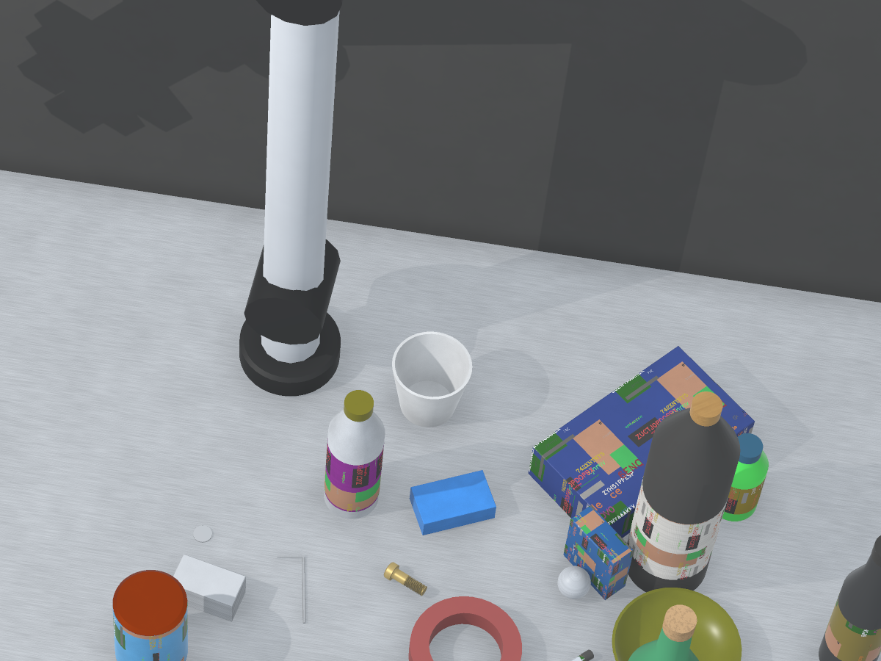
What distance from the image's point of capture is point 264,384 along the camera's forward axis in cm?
320.4

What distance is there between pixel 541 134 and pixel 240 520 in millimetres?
520

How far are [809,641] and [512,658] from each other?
317 millimetres

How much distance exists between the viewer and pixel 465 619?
10.065 ft

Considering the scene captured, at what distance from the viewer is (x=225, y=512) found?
123.28 inches

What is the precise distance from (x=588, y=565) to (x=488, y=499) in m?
0.13

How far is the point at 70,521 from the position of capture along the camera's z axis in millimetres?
3112

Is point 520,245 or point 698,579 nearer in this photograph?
point 698,579

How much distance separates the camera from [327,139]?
2.89 metres

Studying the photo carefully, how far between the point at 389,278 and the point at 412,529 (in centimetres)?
32.2

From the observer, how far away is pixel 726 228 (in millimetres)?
3263

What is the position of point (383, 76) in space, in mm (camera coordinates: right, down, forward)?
(-60, -267, 3125)

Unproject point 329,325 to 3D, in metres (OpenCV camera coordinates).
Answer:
(-0.121, -0.005, 3.228)

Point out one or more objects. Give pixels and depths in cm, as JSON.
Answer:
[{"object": "ball", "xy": [574, 582], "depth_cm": 307.5}, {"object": "bottle", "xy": [354, 457], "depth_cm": 303.3}]

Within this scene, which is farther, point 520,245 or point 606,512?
point 520,245

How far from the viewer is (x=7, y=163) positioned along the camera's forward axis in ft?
10.97

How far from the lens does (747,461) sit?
10.124ft
